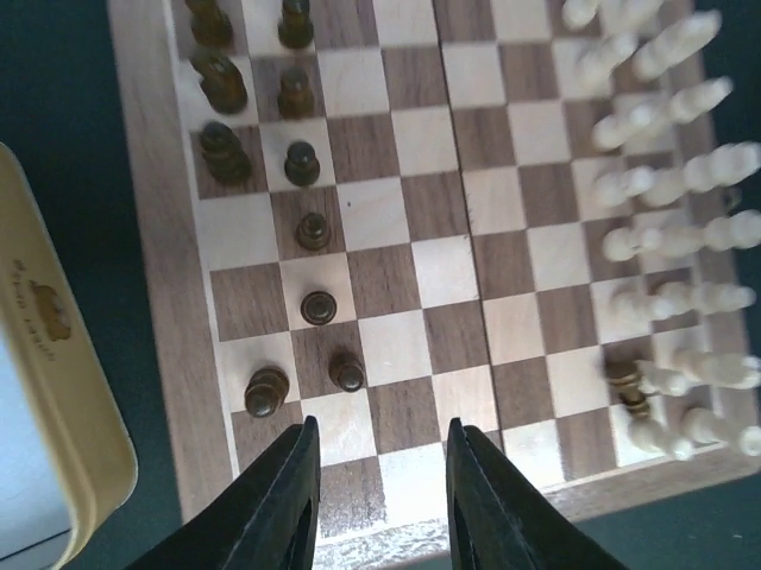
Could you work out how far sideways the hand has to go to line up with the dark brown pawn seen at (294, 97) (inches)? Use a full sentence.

With respect to the gripper tips, the lateral displacement of the dark brown pawn seen at (294, 97) is 1.5 inches to the left.

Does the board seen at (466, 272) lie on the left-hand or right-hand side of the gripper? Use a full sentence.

Relative to the end effector, the board seen at (466, 272) falls on the right.

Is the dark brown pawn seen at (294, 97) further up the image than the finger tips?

Yes.

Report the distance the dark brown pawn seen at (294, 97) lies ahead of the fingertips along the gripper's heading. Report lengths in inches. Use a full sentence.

Along where the gripper points, the separation between its tips and the dark brown pawn seen at (294, 97) is 5.2 inches.

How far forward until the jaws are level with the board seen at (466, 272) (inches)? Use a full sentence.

Only counting the approach direction, the board seen at (466, 272) is forward of the fingertip plane by 5.0 inches.

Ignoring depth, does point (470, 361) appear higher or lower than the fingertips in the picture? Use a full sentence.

In the picture, point (470, 361) appears higher than the fingertips.

